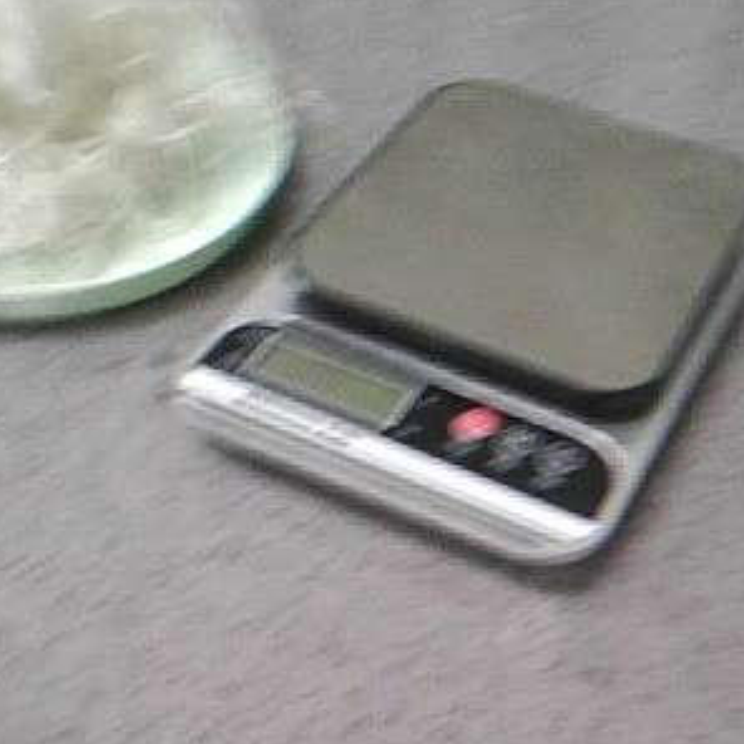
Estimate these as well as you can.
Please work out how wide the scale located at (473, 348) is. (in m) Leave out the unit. 0.142
